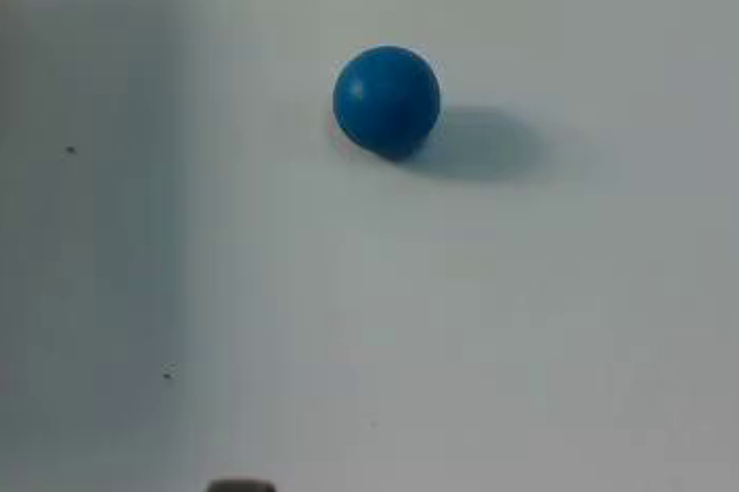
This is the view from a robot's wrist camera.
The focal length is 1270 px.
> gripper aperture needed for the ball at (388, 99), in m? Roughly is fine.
About 0.04 m
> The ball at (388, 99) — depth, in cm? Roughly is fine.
About 50 cm
